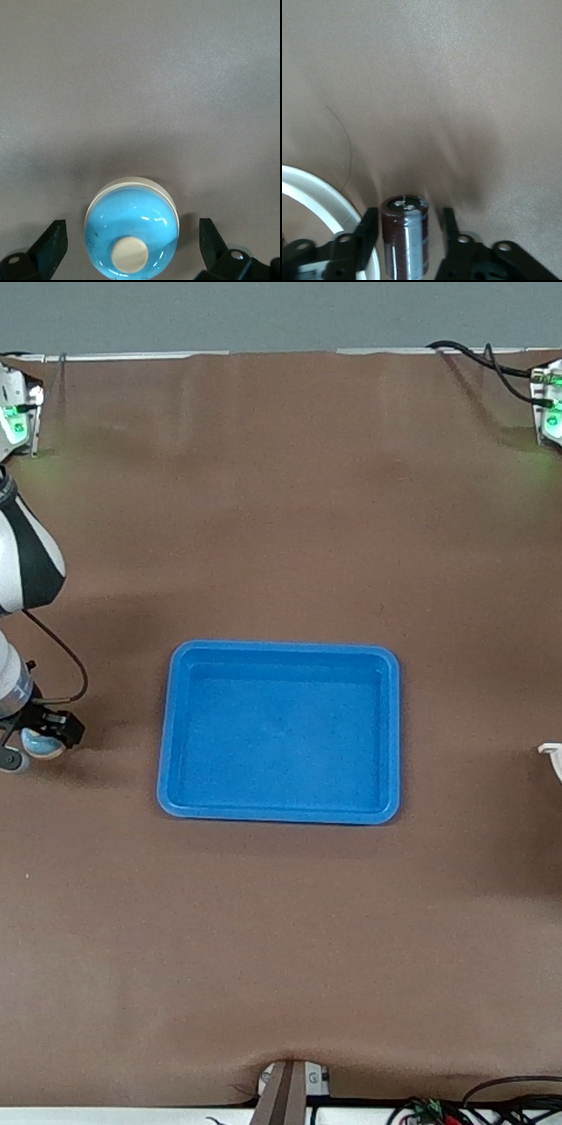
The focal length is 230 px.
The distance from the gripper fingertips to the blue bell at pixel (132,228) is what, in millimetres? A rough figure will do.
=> About 48mm
